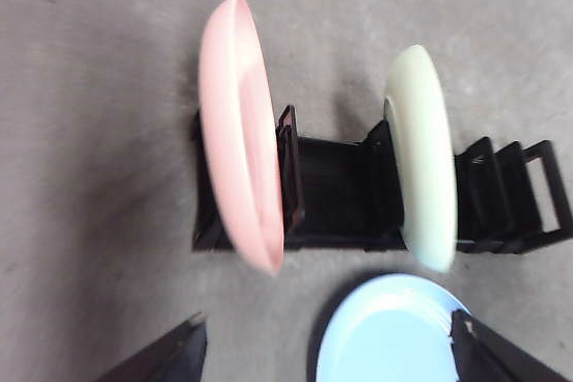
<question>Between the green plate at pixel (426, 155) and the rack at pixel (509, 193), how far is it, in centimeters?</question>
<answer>about 25.1 centimeters</answer>
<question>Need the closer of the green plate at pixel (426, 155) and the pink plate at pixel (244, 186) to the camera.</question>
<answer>the pink plate</answer>
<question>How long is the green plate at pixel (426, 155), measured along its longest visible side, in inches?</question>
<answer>about 7.1 inches</answer>
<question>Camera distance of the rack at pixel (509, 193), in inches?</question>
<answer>about 21.3 inches</answer>
